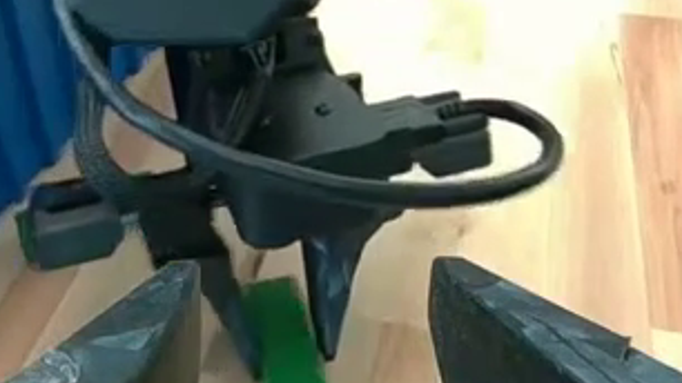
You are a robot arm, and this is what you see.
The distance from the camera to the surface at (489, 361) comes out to 9 cm.
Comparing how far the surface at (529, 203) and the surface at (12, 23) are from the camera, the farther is the surface at (529, 203).
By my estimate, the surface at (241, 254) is 36 cm from the camera.
